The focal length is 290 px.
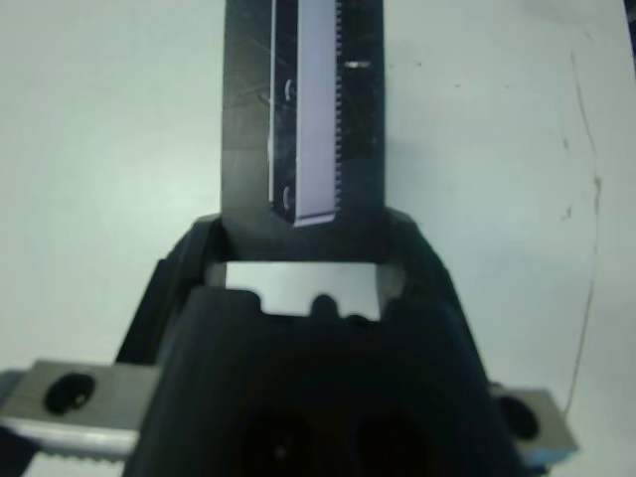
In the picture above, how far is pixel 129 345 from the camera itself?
61 mm

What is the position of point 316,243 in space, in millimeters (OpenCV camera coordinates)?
(5, 1, 97)

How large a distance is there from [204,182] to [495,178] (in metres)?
0.196

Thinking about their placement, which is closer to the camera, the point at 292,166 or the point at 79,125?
the point at 292,166

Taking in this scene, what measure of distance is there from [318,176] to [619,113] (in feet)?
0.861

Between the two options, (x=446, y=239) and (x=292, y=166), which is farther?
(x=446, y=239)

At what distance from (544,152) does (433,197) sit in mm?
85

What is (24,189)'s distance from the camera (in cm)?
19.6

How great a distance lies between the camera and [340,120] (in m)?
0.097

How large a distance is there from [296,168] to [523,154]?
0.188 meters

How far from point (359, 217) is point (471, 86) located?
181 millimetres

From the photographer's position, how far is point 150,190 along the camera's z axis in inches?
7.72

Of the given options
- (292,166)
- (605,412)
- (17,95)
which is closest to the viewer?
(292,166)

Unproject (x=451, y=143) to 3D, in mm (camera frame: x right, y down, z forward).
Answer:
(104, -66, 201)

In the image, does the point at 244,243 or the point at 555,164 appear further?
the point at 555,164

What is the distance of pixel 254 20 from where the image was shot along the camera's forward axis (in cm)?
9.9

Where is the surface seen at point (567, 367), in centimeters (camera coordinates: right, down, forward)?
(16.8, 8.0, 18.0)

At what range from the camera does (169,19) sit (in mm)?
215

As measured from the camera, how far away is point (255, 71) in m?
0.099

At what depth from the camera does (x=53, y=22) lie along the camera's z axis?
21.6cm

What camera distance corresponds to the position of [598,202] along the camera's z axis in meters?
0.195

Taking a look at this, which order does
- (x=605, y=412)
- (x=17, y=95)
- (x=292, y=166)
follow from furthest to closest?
(x=17, y=95), (x=605, y=412), (x=292, y=166)

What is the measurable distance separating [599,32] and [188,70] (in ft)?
1.041
